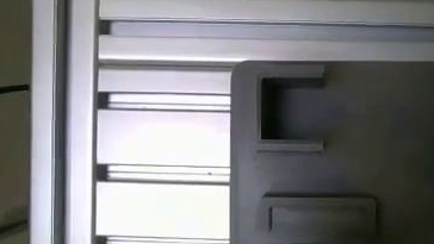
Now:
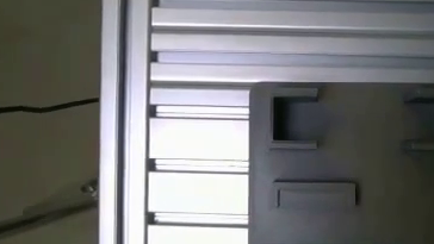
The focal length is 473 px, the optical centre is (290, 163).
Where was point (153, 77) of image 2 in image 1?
[102, 56]
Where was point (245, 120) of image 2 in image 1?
[224, 113]
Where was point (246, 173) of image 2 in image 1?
[226, 182]
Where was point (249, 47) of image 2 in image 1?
[232, 14]
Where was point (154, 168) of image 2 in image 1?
[105, 177]
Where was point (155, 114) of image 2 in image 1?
[106, 105]
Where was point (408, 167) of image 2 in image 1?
out of view
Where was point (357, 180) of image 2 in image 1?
[376, 194]
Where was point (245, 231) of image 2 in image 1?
out of view
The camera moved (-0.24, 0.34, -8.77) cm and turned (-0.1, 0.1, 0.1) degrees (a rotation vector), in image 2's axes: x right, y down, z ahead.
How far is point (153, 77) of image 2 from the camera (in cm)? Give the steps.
Same point in image 1: (102, 56)
Lens distortion: small
Corrected for the turn = (102, 56) rotated by (0.1, -0.1, -0.1) degrees = (101, 55)
Parallax in x = 101 - 153 = -52 px
Pixels from centre = 101 - 290 = -189 px
Depth = (focal length · move right - pixels from centre · move ahead) / parallax = (473 · (-0.24) - (-189) · (-8.77)) / (-52) = (-113.52 - 1657.53) / (-52) = -1771.05 / (-52) = 34.1 cm
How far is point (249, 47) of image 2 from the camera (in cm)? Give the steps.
Same point in image 1: (232, 14)
Lens distortion: small
Corrected for the turn = (232, 14) rotated by (0.1, -0.1, -0.1) degrees = (231, 13)
Parallax in y = 13 - 47 = -34 px
Pixels from centre = 13 - 163 = -150 px
Depth = (focal length · move down - pixels from centre · move ahead) / parallax = (473 · 0.34 - (-150) · (-8.77)) / (-34) = (160.82 - 1315.5) / (-34) = -1154.68 / (-34) = 34.0 cm
